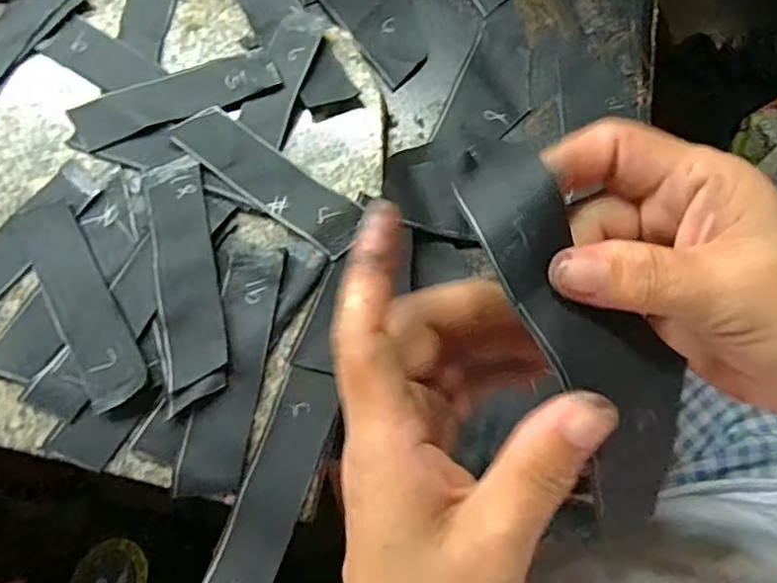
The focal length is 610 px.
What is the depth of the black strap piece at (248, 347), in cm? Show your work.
Opposite edges: (262, 253), (201, 498)
True size ≈ 12.2 cm
Size in pixels = √((262 - 201)² + (498 - 253)²) = 252 px
Distance = focal length × true size / size in pixels = 610 × 12.2 / 252 = 29.5 cm
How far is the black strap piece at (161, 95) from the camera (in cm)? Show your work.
Opposite edges: (73, 132), (272, 64)
True size ≈ 11.8 cm
Size in pixels = √((272 - 73)² + (132 - 64)²) = 210 px
Distance = focal length × true size / size in pixels = 610 × 11.8 / 210 = 34.3 cm
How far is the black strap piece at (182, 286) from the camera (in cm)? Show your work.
Opposite edges: (172, 161), (201, 400)
True size ≈ 12.1 cm
Size in pixels = √((201 - 172)² + (400 - 161)²) = 241 px
Distance = focal length × true size / size in pixels = 610 × 12.1 / 241 = 30.6 cm
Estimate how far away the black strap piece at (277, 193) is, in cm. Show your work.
Opposite edges: (183, 121), (352, 239)
True size ≈ 11.0 cm
Size in pixels = √((352 - 183)² + (239 - 121)²) = 206 px
Distance = focal length × true size / size in pixels = 610 × 11.0 / 206 = 32.6 cm
